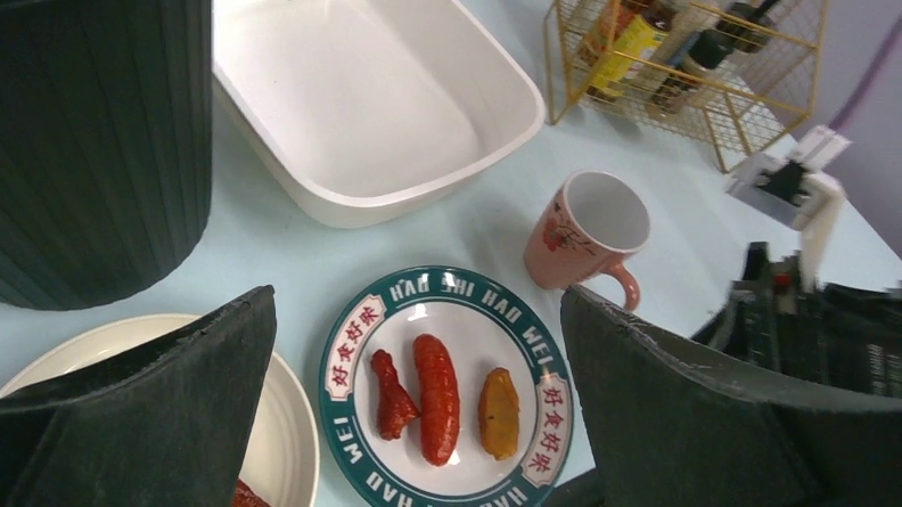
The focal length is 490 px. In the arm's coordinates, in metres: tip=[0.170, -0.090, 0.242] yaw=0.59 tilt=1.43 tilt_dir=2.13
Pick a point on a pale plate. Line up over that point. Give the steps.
Pale plate: at (279, 467)
Spot straight below the gripper: (336, 430)
Offset right in the picture ≈ -0.034 m
Offset up in the picture ≈ -0.023 m
Picture right, in the arm's axes = (cos(yaw), sin(yaw)) = (cos(0.59), sin(0.59)) = (0.831, 0.556)
Picture up, in the arm's axes = (-sin(yaw), cos(yaw)) = (-0.556, 0.831)
Move = offset right * picture right + offset up * picture up = -0.034 * (0.831, 0.556) + (-0.023) * (-0.556, 0.831) = (-0.015, -0.038) m
New position = tip + move = (0.170, -0.090) + (-0.015, -0.038) = (0.155, -0.128) m
Distance to move = sqrt((-0.015)^2 + (-0.038)^2) = 0.041 m
Already lined up (within 0.02 m)? 0.041 >= 0.02, so no
